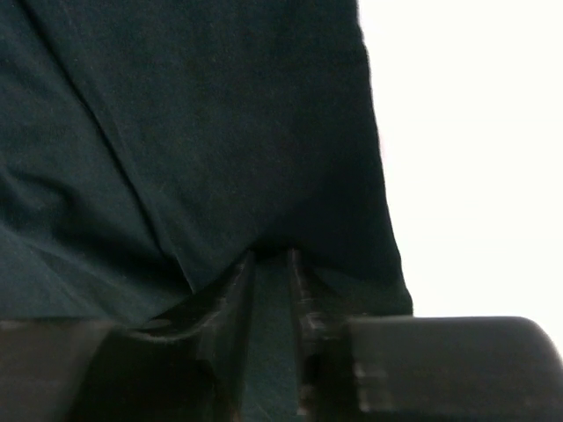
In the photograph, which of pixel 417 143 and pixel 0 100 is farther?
pixel 0 100

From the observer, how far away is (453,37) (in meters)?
0.100

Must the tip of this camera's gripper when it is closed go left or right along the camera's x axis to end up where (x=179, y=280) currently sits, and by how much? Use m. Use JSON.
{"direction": "left", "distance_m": 0.046}

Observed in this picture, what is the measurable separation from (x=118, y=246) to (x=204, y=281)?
47 mm

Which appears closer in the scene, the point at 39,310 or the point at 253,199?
the point at 253,199

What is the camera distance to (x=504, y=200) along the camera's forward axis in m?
0.121

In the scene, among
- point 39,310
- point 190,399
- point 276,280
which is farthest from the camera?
point 39,310

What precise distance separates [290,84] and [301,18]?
0.020 meters

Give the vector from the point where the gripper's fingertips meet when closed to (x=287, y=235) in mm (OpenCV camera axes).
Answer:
(7, -10, -5)

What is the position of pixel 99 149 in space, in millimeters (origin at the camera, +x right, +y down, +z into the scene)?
(-78, -27, 146)

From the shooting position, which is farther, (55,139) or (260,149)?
(55,139)

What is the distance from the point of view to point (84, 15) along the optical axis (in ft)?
0.385

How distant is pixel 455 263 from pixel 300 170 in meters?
0.072

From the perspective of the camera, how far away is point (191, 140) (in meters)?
0.132

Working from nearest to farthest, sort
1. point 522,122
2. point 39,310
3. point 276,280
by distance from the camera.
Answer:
point 522,122
point 276,280
point 39,310

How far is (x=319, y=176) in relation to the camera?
5.07 inches

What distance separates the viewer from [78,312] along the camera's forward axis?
0.197 metres

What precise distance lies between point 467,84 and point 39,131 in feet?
0.544

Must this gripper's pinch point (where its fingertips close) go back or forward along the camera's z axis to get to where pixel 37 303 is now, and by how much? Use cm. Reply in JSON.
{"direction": "forward", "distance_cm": 5.4}

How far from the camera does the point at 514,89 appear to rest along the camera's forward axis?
10.3 cm

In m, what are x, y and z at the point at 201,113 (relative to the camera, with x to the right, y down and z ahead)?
(-0.030, -0.036, 0.126)

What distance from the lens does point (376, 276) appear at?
5.78 inches

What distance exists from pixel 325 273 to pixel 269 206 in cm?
3.9

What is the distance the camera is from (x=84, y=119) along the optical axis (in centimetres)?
14.1

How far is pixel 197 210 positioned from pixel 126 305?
80 millimetres

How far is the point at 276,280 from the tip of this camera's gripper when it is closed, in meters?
0.011

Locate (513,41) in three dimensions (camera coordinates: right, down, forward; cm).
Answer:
(6.5, -4.9, 9.7)
